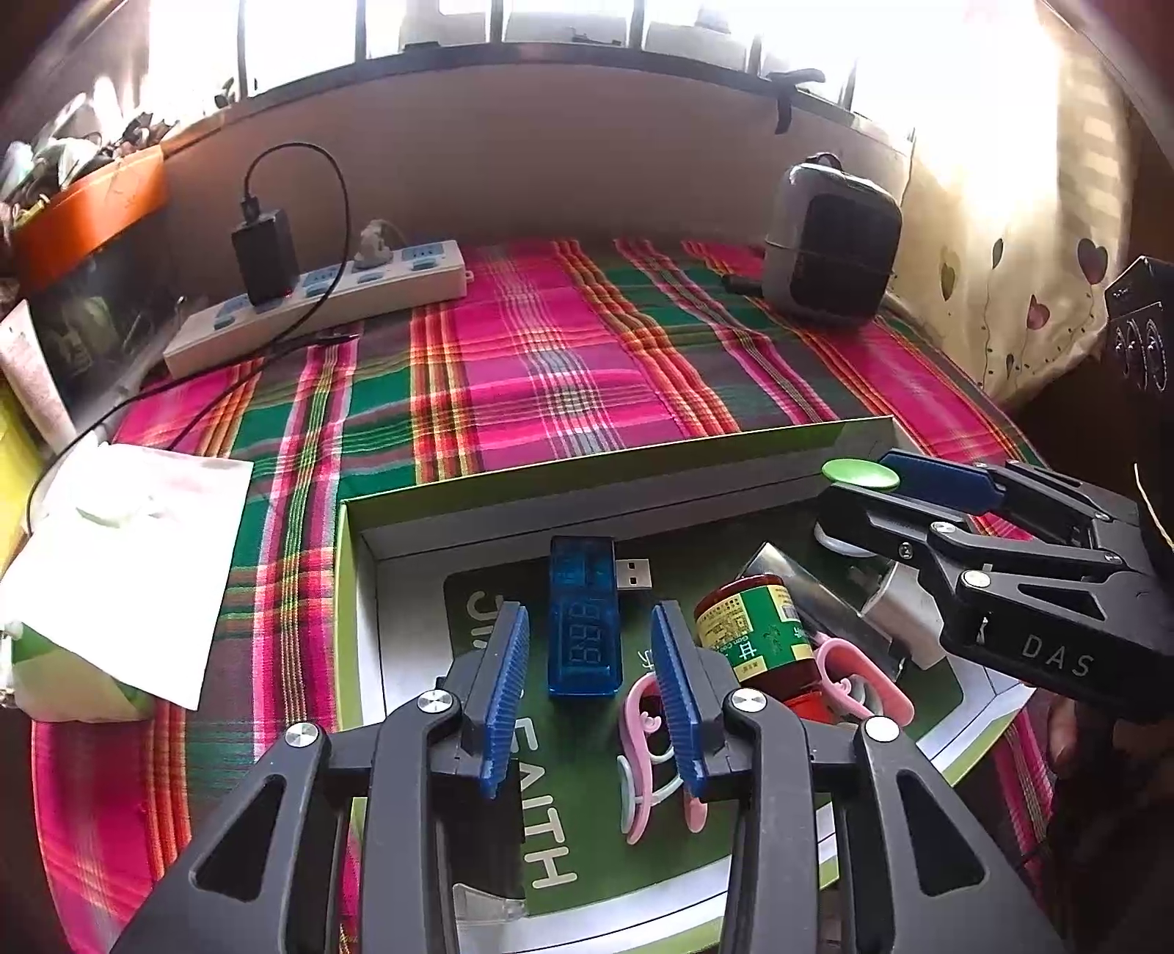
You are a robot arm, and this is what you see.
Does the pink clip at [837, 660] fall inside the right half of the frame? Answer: yes
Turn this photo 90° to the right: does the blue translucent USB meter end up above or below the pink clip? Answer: above
